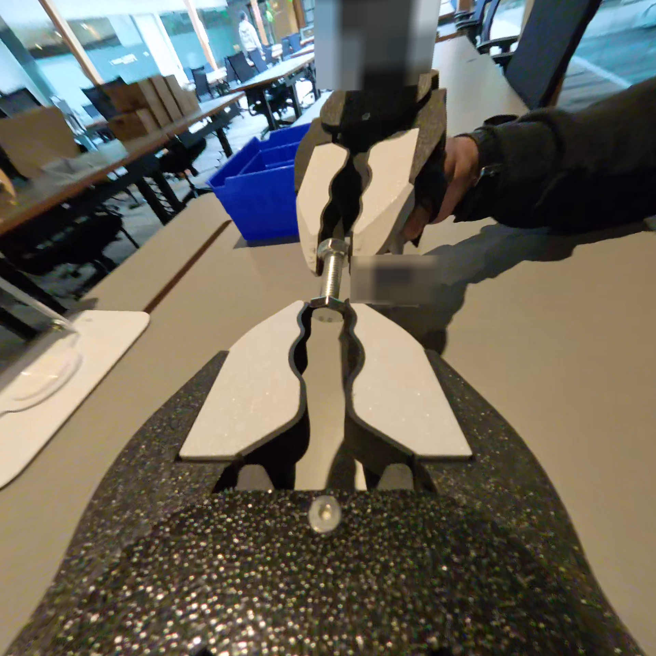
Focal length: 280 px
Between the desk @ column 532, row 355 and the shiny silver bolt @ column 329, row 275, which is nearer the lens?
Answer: The shiny silver bolt.
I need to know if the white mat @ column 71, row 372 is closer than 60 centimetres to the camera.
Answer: Yes.
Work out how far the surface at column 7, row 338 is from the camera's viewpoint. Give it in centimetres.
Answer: About 200.6 centimetres.
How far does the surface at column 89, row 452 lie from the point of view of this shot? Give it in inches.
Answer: About 9.9 inches.
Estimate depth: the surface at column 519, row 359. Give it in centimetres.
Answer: About 22.3 centimetres.
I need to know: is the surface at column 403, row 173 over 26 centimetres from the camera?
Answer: No.
